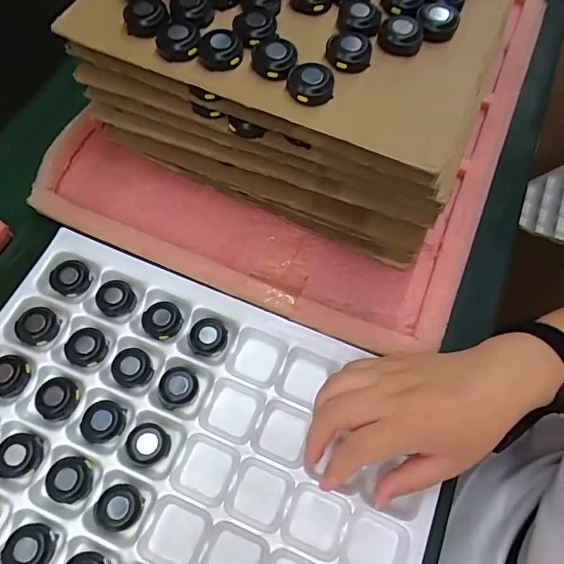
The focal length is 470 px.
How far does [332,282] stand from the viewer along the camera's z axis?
1.299 ft

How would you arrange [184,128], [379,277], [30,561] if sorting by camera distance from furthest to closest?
[379,277], [184,128], [30,561]

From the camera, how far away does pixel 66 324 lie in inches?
14.59

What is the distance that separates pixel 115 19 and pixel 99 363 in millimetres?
256

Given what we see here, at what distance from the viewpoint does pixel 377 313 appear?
0.39m

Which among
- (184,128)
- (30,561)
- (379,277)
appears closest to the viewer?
(30,561)

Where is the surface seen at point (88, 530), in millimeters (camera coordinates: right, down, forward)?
(-128, 164, 309)

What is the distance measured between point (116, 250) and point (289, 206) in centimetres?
15.0

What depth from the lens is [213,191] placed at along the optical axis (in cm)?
43.1

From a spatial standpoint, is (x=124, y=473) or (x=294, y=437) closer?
(x=124, y=473)

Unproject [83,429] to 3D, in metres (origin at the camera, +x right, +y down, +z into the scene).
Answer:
(-0.142, 0.106, 0.334)

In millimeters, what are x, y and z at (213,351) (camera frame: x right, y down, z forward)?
(-54, 55, 369)

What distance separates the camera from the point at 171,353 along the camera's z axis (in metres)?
0.36

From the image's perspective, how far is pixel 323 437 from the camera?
0.32 metres

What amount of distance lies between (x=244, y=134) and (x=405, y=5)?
15.0 centimetres

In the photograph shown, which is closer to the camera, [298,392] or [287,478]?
[287,478]

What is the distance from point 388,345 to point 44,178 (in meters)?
0.33

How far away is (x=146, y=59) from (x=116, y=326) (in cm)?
19.9

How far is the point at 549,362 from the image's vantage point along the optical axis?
31.7 centimetres

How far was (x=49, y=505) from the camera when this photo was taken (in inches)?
12.43

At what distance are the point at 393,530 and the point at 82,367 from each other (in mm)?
256

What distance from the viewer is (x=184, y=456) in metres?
0.33

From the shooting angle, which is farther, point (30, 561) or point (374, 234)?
point (374, 234)
